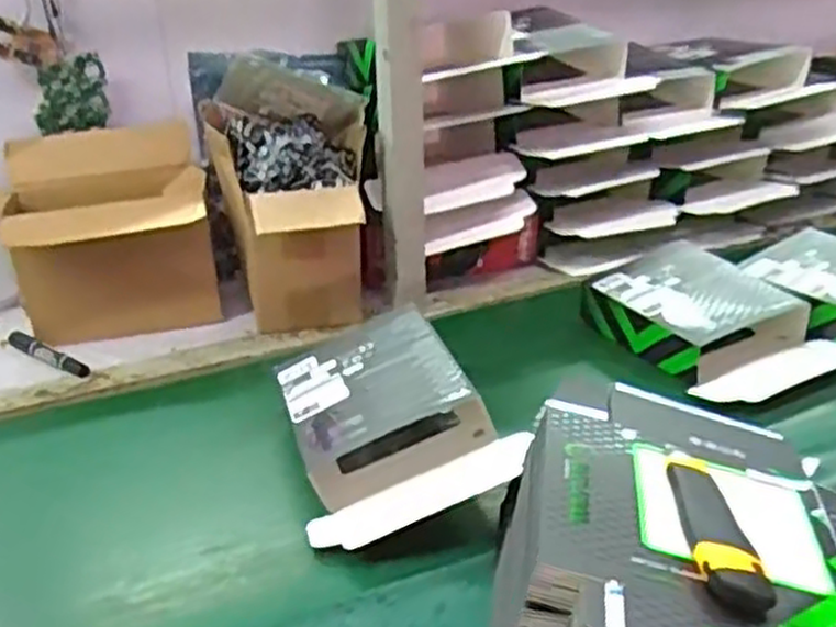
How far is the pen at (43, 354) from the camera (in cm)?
102.2
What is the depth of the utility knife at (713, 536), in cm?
58.0
